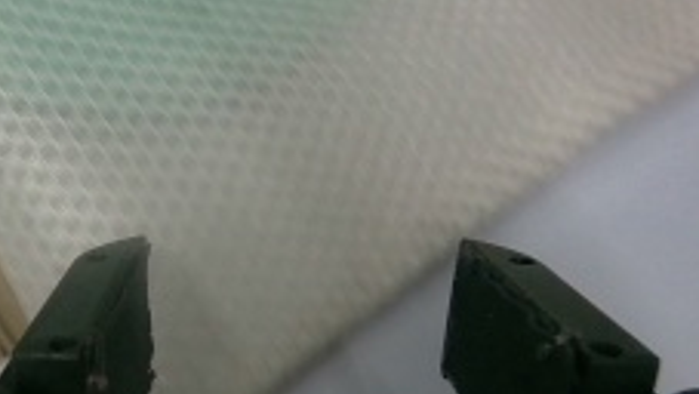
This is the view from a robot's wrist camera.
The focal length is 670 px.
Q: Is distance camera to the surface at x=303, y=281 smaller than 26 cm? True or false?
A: True.
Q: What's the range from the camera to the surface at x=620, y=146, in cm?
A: Depth: 15.9 cm.
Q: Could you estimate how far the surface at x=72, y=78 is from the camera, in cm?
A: About 13.4 cm.
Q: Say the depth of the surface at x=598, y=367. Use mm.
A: That's 74 mm.
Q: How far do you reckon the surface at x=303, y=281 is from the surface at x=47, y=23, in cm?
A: Somewhere around 7.7 cm.
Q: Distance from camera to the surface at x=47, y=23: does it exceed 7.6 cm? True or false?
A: True.
